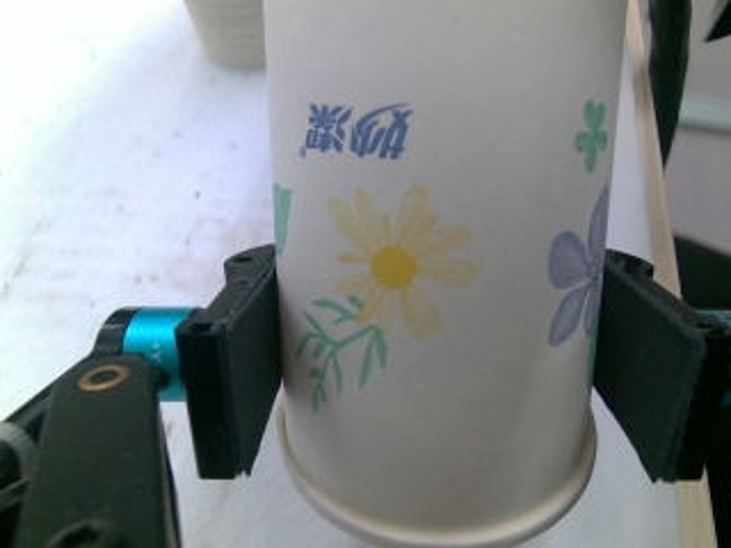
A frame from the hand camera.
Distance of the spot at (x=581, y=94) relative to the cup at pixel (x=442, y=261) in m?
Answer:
About 0.031 m.
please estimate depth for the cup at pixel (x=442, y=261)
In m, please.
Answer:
Maybe 0.072 m.
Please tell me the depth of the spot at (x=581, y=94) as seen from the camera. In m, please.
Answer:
Maybe 0.069 m.
